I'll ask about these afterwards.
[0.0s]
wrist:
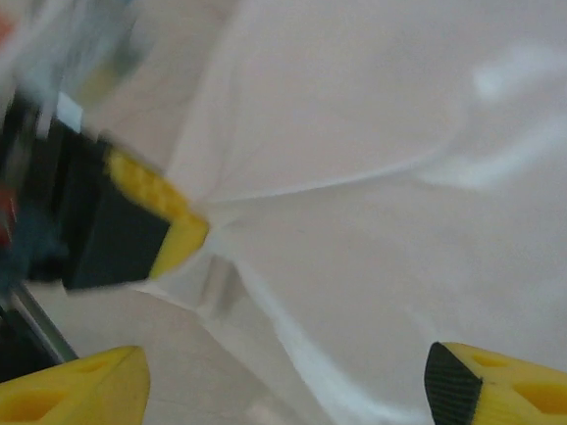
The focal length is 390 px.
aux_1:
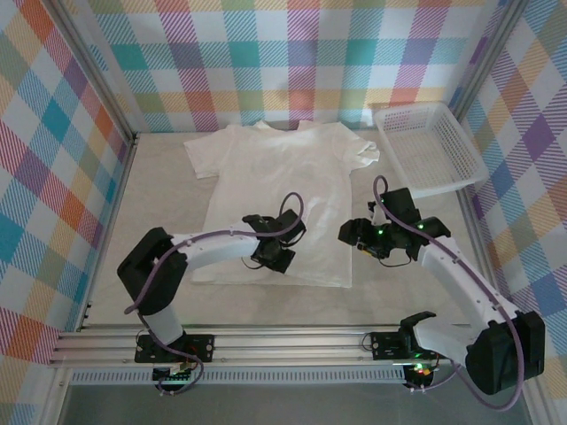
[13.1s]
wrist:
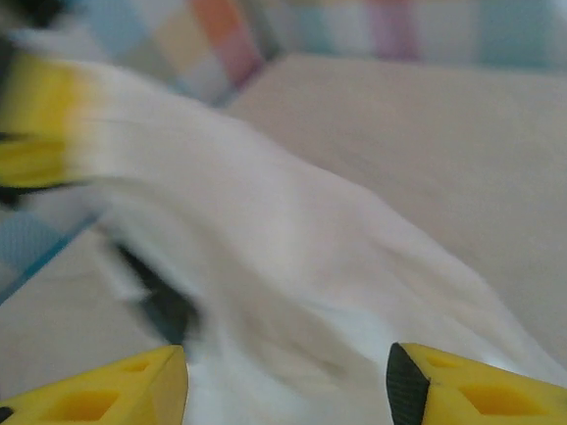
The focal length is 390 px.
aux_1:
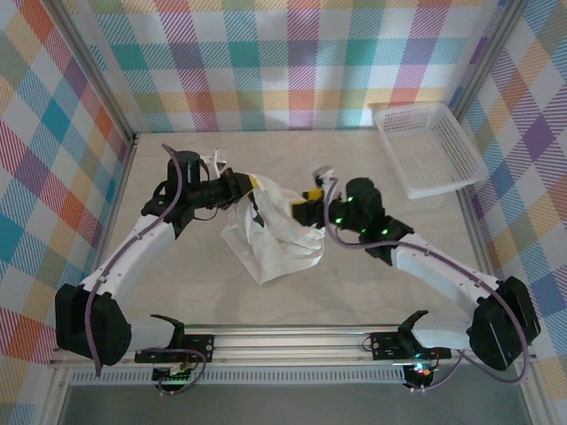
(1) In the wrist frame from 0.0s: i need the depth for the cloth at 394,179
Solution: 11 inches
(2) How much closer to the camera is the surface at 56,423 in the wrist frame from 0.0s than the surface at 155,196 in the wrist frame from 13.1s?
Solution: 4 inches
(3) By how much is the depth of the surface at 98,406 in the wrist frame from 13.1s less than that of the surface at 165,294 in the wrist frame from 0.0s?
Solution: 12 inches
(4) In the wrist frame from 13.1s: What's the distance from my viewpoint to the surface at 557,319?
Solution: 11 inches
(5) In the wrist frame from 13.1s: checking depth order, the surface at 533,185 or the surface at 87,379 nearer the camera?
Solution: The surface at 87,379
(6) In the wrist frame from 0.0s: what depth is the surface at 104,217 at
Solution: 6 inches
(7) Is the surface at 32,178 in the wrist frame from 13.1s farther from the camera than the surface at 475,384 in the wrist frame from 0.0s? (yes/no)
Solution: Yes
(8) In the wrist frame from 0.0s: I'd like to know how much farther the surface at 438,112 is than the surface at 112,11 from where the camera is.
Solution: 7 inches
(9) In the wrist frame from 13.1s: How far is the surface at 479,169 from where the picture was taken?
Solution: 16 inches
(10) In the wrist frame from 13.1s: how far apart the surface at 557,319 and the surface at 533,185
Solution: 5 inches
